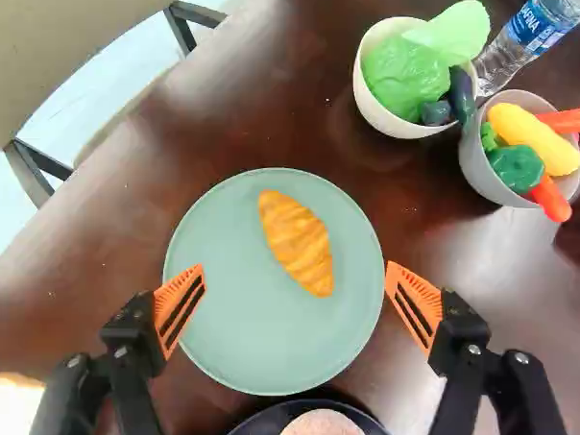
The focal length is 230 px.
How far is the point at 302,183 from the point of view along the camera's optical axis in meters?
0.301

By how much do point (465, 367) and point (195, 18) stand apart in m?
0.783

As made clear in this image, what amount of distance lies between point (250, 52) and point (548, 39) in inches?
15.60

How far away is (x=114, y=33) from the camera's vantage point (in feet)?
1.481

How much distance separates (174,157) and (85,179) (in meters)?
0.107

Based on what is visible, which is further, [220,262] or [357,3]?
[357,3]

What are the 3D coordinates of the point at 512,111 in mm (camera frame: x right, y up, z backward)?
(292, 139, -290)

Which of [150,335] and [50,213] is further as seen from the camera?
[50,213]

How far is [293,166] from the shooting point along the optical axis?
32.0 centimetres

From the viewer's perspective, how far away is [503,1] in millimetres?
442

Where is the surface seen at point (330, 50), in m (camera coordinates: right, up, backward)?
(0.066, 0.268, -0.369)

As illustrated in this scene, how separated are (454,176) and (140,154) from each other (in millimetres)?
446

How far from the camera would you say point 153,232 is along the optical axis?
0.922ft

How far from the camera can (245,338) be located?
0.262 meters

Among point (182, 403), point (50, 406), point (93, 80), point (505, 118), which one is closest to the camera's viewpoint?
point (50, 406)

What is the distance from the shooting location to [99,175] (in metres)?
0.288

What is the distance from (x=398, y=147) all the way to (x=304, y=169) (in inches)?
5.95

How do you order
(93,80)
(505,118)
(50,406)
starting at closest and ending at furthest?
(50,406) → (505,118) → (93,80)

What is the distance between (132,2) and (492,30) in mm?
695

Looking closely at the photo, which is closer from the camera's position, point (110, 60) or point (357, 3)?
point (357, 3)

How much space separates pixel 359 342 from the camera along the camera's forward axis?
26.6 cm

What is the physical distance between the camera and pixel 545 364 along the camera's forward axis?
296 mm

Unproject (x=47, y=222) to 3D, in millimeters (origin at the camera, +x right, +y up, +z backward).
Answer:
(-285, -6, -269)
